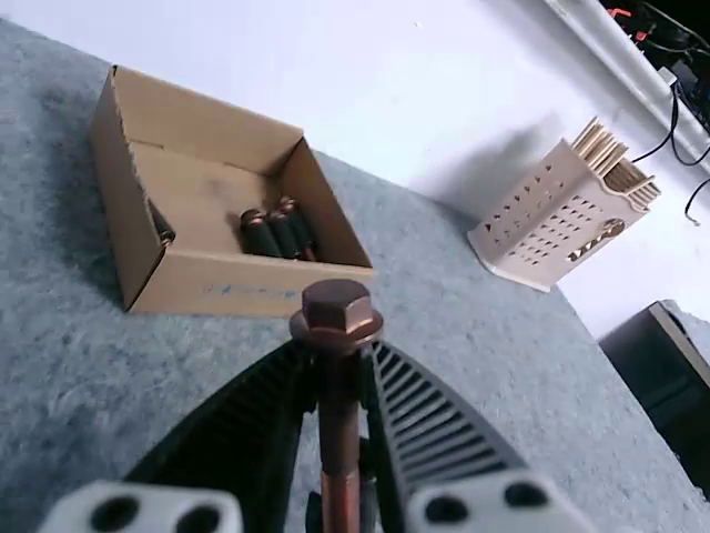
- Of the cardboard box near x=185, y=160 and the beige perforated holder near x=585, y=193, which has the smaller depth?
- The cardboard box
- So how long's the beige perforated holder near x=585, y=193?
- 19.7 cm
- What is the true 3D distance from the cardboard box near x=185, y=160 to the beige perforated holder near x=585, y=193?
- 41.2 cm
